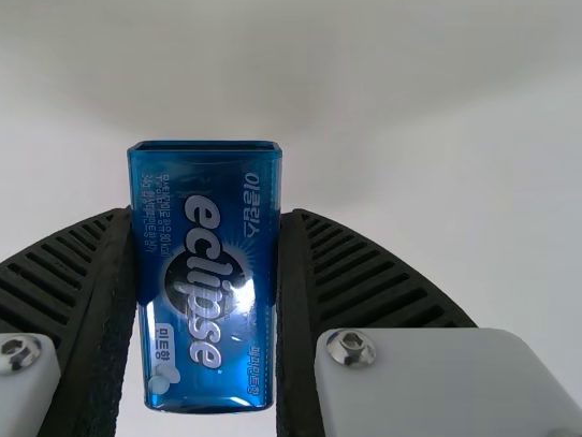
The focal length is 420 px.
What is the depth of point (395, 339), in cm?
6.4
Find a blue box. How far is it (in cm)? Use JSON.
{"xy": [206, 207], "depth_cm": 10.6}
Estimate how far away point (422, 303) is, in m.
0.079
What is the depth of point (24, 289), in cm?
8.2
